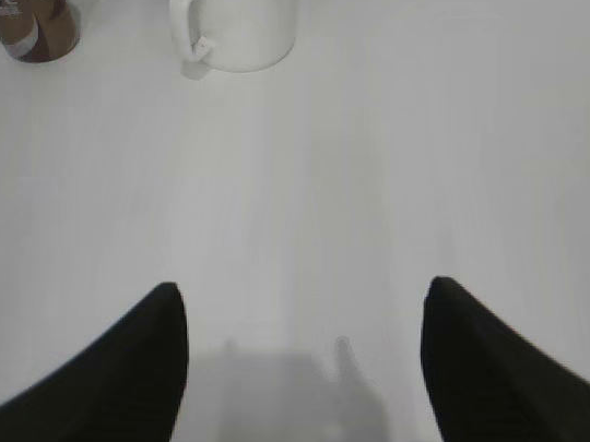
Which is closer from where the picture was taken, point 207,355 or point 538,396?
point 538,396

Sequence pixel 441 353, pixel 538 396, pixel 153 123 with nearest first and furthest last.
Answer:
pixel 538 396
pixel 441 353
pixel 153 123

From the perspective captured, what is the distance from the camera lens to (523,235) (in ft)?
0.961

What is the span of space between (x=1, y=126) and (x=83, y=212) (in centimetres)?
9.5

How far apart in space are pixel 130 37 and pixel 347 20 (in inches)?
6.45

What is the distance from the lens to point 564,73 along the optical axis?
1.225 feet

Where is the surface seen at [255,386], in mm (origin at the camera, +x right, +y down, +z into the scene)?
(-18, 75, 246)

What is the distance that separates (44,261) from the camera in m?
0.286

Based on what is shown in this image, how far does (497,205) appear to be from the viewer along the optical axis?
305mm

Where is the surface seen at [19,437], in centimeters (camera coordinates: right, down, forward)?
(-3.3, 2.6, 6.7)

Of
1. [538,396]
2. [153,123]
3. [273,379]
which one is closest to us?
[538,396]

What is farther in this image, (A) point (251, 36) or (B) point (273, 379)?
(A) point (251, 36)

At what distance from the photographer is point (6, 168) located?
32.4 centimetres

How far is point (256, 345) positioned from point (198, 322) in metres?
0.031

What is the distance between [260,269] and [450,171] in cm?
13.1

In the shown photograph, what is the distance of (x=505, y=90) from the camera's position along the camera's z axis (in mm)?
364

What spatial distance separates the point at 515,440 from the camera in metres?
0.076

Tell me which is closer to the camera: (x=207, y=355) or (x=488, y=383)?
(x=488, y=383)

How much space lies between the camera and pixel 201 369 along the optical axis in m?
0.251

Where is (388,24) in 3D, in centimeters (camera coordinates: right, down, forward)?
(7.2, -15.2, 40.9)

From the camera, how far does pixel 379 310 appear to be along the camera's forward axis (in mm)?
267

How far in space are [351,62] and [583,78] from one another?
0.163m

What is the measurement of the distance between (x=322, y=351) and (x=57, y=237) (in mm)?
156
